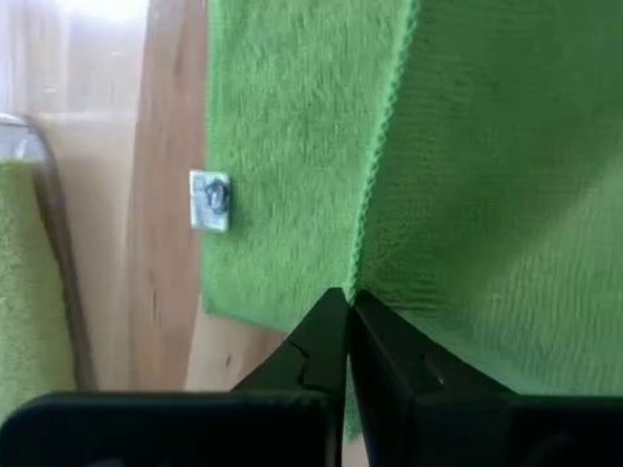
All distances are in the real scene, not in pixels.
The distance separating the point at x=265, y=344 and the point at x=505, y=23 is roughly 12.5 cm.
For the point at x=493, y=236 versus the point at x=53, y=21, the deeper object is the point at x=53, y=21.
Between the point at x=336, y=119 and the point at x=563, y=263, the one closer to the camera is the point at x=563, y=263.
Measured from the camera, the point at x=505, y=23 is 10.1 cm away.
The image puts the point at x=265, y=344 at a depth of 15.5 cm.
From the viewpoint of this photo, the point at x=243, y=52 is 13.8 cm away.
